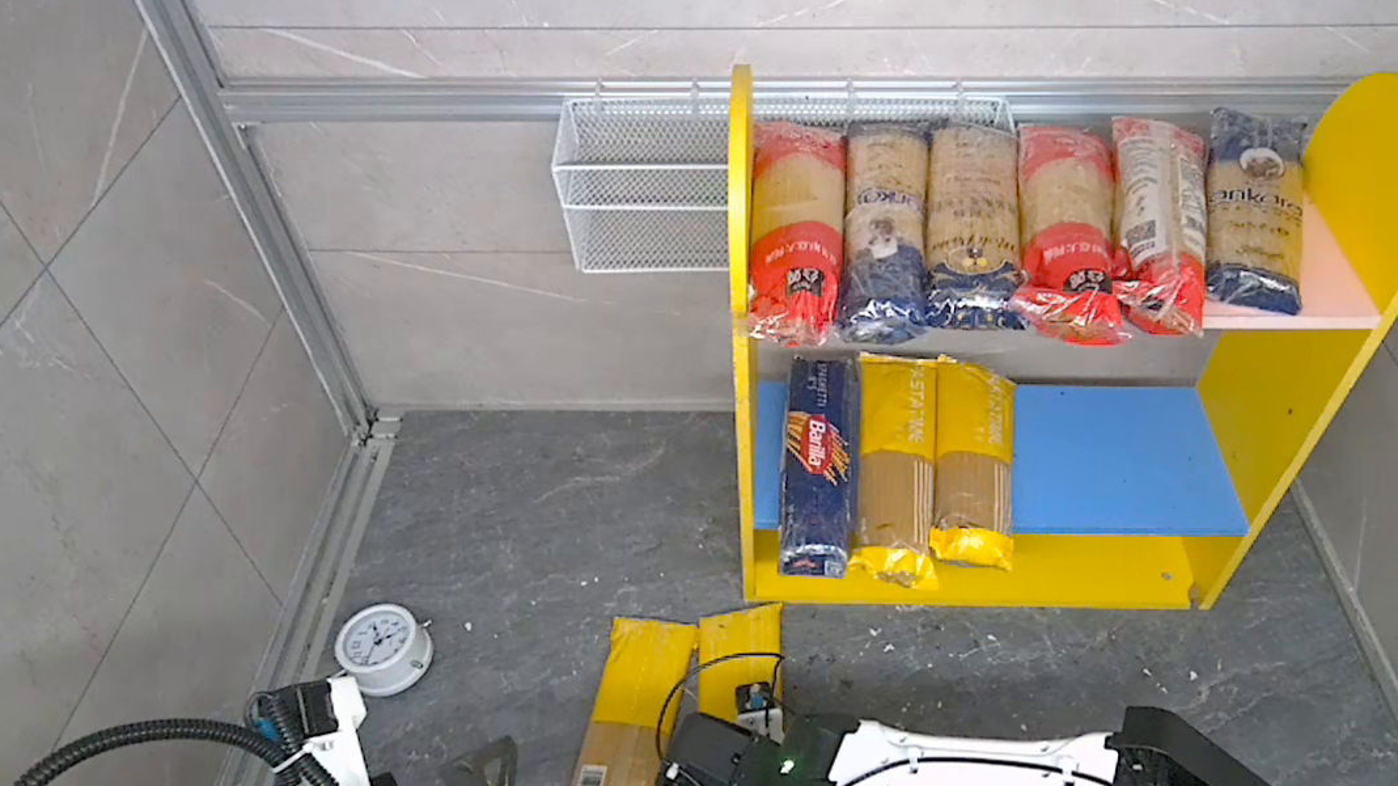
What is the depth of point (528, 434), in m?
1.215
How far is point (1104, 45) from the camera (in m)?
0.910
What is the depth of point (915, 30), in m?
0.898
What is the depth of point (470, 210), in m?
1.044
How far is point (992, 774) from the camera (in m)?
0.538
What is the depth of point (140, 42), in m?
0.855
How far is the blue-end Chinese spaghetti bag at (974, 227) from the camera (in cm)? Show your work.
Actual size ≈ 7.5 cm
Edges: (926, 227), (1021, 227)
Size in the image = 1021 - 926 = 95 px
Focal length ≈ 950 px
Distance from the camera = focal length * actual size / size in the image = 950 * 7.5 / 95 = 75.0 cm
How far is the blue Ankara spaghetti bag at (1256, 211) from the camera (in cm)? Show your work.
Actual size ≈ 7.9 cm
Edges: (1207, 211), (1305, 211)
Size in the image = 1305 - 1207 = 98 px
Distance from the camera = focal length * actual size / size in the image = 950 * 7.9 / 98 = 76.6 cm
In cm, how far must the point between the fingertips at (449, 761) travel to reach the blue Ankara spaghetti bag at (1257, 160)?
80.7
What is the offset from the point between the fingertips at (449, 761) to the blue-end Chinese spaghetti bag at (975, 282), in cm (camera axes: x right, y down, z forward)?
36.7, -33.6, 6.4
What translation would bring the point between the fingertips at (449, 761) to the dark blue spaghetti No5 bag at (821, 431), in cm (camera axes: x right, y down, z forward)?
26.7, -24.2, 31.9
